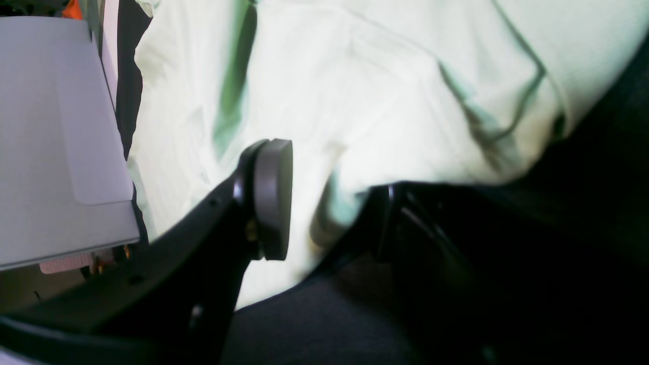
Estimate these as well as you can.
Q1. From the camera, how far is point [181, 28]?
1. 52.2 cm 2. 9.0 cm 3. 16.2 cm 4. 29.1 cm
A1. 4

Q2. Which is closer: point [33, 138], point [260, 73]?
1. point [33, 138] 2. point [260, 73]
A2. 2

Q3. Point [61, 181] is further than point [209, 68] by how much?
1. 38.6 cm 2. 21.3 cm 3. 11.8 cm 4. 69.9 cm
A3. 1

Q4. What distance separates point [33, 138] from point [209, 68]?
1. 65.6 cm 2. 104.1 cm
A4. 1

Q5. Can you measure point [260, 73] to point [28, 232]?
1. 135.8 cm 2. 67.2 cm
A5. 2

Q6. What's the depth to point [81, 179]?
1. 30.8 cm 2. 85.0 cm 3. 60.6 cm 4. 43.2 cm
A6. 3

